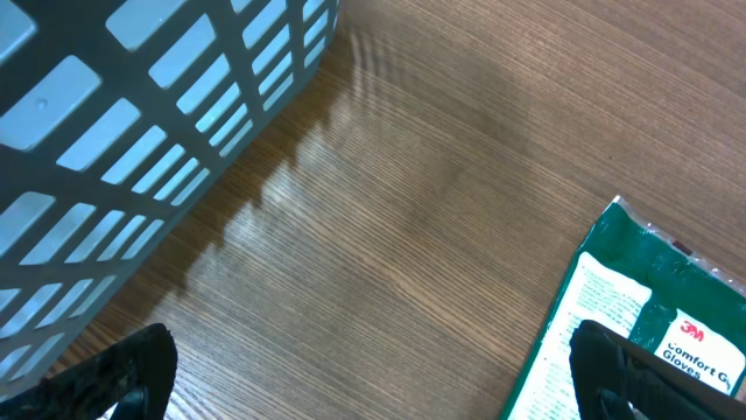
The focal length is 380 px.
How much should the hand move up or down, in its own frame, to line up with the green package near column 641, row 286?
Down 87 millimetres
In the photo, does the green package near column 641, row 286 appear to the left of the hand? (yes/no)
No
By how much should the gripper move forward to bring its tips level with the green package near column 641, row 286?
137 millimetres
